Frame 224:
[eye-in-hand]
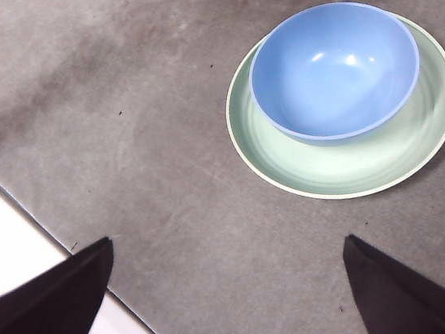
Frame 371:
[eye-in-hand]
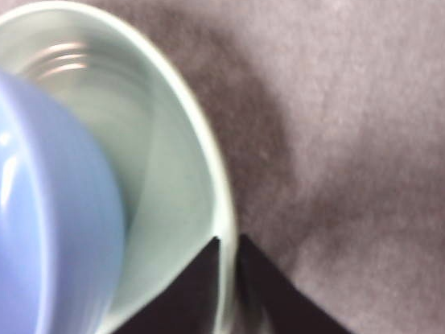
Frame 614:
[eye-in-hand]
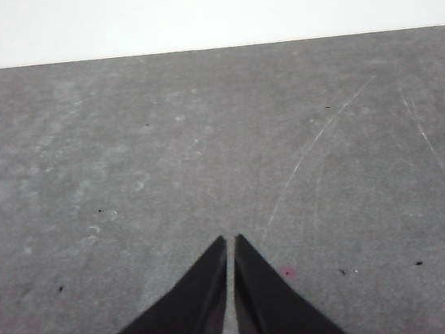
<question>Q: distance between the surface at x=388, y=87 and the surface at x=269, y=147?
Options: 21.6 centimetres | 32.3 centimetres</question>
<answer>21.6 centimetres</answer>
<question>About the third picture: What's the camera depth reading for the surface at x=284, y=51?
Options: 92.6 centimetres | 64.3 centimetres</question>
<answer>64.3 centimetres</answer>
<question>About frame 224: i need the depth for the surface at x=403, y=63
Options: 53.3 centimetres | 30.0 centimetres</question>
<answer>30.0 centimetres</answer>
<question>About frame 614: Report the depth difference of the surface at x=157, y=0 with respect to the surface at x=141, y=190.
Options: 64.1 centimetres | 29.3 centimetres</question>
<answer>29.3 centimetres</answer>
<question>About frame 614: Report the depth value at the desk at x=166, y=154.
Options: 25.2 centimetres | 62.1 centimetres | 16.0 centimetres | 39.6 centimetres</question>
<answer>39.6 centimetres</answer>
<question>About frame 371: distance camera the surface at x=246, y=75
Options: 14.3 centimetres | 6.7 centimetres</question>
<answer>14.3 centimetres</answer>
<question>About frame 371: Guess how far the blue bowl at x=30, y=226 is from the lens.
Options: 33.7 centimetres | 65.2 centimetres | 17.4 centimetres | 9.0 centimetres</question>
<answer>17.4 centimetres</answer>
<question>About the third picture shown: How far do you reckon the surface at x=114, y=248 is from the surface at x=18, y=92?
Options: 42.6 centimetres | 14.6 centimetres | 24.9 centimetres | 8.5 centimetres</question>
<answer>42.6 centimetres</answer>
